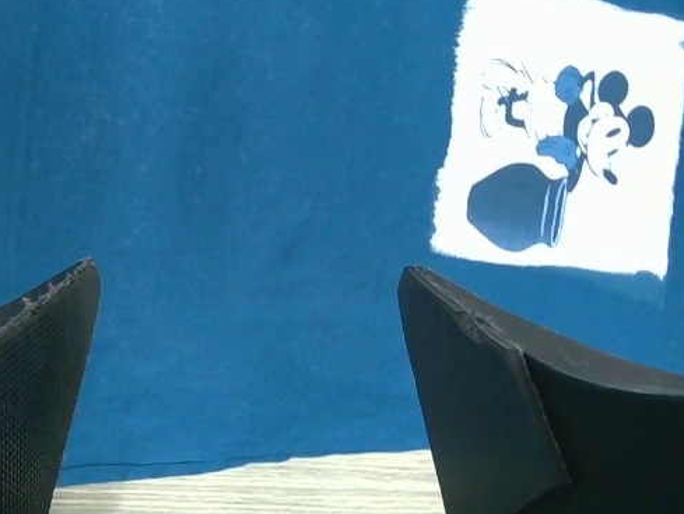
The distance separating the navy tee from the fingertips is 7 inches.
